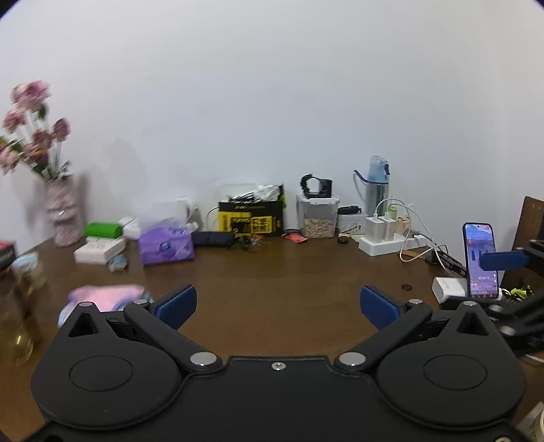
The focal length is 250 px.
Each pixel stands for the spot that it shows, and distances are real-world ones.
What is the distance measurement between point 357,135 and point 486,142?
0.65 metres

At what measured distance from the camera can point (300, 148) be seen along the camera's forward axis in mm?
746

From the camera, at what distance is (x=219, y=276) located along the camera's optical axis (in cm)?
49.2

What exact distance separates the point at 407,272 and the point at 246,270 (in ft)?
1.14

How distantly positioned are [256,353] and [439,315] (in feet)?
0.88

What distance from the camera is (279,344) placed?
30.8 cm

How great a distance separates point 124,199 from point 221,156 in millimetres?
368

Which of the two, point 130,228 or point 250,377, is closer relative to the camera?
point 250,377

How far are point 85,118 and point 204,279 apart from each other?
739 millimetres

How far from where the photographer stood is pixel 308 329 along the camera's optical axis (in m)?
0.34

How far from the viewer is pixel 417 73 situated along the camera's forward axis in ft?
2.27

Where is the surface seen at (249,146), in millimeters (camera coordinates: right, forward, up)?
(-86, 734, 232)

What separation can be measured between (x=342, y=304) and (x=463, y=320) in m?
0.35

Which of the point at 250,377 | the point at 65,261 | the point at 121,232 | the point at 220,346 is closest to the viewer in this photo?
the point at 250,377

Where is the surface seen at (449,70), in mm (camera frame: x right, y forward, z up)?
(678, 688, 606)

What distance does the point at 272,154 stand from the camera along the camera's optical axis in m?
0.75

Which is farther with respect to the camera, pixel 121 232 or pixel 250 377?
pixel 121 232

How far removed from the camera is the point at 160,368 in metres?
0.05

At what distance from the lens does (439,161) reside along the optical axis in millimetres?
785

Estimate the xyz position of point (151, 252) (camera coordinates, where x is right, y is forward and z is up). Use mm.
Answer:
(-287, 524, -65)

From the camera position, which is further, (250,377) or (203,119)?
(203,119)

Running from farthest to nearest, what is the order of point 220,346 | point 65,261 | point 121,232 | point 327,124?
point 327,124, point 121,232, point 65,261, point 220,346

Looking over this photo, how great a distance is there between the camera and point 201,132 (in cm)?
70.9
